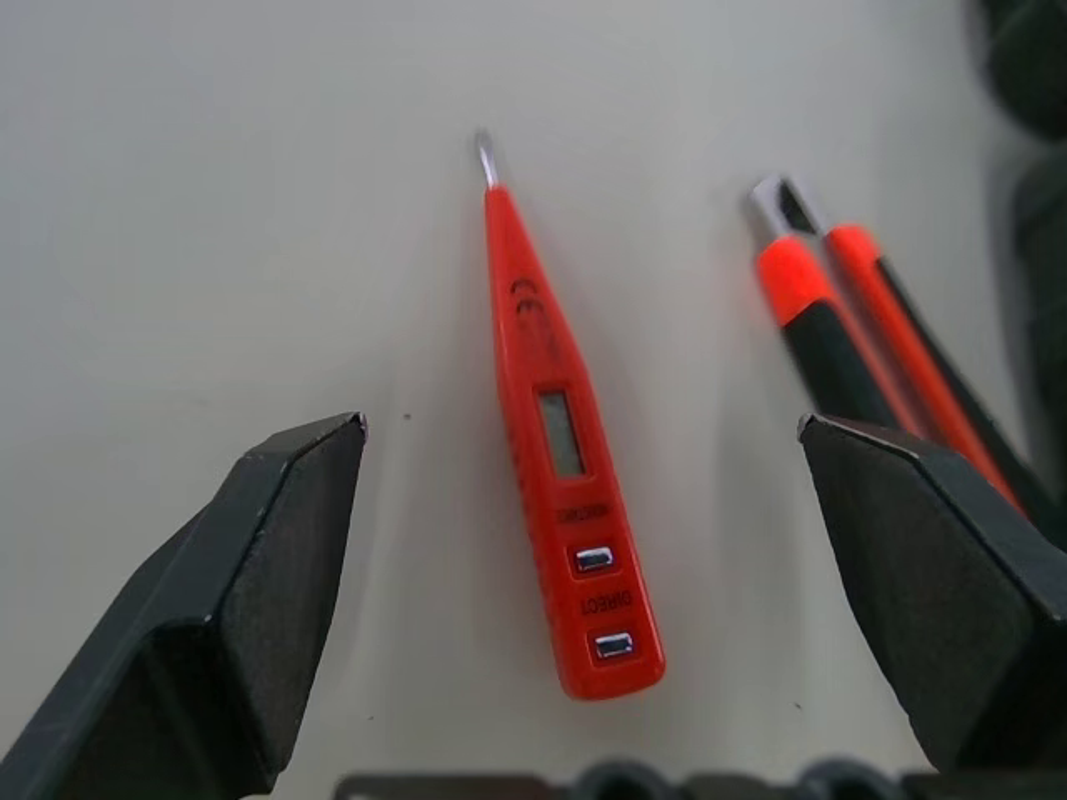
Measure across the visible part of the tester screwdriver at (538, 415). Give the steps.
Physical size ≈ 1.8 cm
Edge pixels: (505, 424), (595, 401)
Apparent size = √((595 − 505)² + (424 − 401)²) = 93 px
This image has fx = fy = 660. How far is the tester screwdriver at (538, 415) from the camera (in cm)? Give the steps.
Distance from the camera = focal length × physical size ÷ apparent size = 660 × 1.8 ÷ 93 = 12.8 cm
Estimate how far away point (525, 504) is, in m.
0.121
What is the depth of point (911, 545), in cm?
7.4
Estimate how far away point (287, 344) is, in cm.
12.8
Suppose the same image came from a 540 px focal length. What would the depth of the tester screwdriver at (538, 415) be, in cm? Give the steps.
Distance from the camera = focal length × physical size ÷ apparent size = 540 × 1.8 ÷ 93 = 10.5 cm
